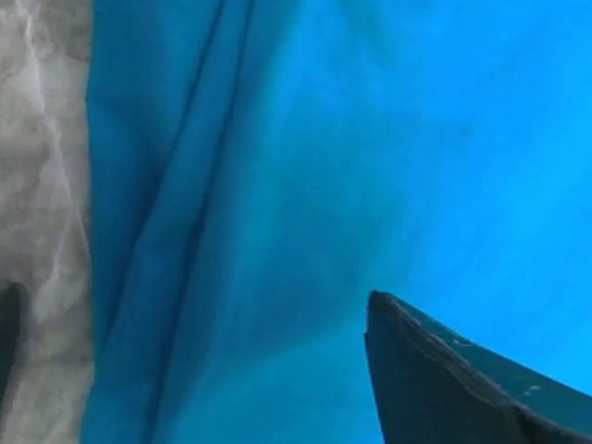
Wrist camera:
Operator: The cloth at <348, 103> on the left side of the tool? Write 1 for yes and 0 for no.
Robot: 0
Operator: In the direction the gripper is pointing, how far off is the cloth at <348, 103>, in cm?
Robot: About 3.8 centimetres.
